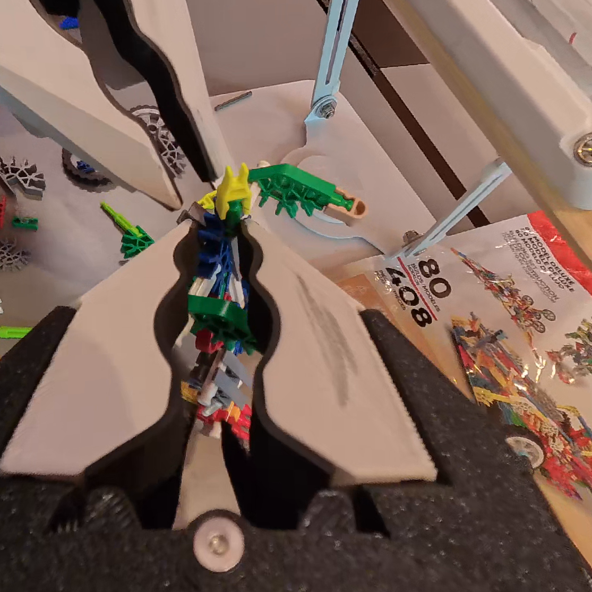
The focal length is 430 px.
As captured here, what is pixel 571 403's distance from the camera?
1.147 ft

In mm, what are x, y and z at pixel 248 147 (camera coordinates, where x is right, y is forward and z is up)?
(-41, 329, 118)

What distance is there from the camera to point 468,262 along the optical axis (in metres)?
0.373

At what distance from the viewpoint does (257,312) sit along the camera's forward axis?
106mm

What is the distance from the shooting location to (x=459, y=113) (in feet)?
1.534

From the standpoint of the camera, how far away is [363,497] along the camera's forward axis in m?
0.067

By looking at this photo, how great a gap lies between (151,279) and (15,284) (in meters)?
0.174

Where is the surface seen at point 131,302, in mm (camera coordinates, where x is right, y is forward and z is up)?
(-38, 91, -1)

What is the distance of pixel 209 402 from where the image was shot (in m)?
0.159

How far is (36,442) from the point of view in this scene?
0.203ft

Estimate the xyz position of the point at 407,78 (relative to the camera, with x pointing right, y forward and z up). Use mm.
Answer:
(108, 459, 229)

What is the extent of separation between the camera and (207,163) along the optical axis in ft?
0.434

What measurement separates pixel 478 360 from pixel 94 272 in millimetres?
269

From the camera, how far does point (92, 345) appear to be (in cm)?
8.0
